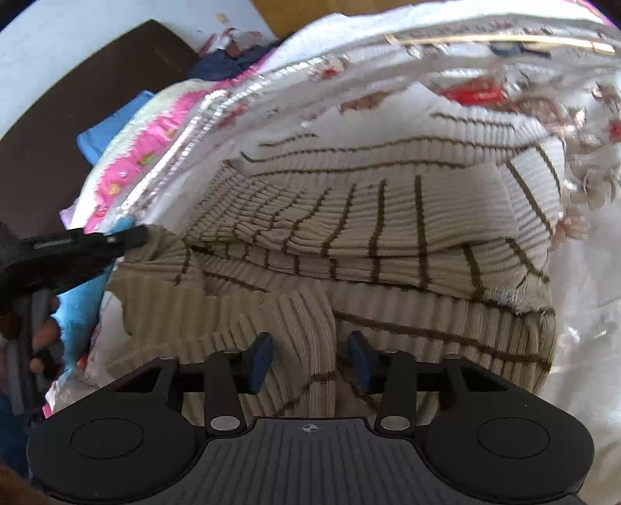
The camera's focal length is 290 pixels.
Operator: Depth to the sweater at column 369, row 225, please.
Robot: 18.8 cm
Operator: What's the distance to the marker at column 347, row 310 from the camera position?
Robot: not visible
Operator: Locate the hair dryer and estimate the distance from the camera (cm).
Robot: hair dryer not found
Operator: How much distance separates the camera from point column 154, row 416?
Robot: 5.3 cm
